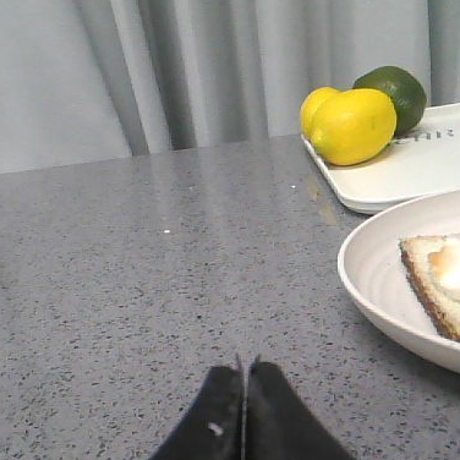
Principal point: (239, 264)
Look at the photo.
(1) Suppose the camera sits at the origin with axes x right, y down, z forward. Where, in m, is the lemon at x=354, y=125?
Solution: (0.096, -0.116, 0.503)
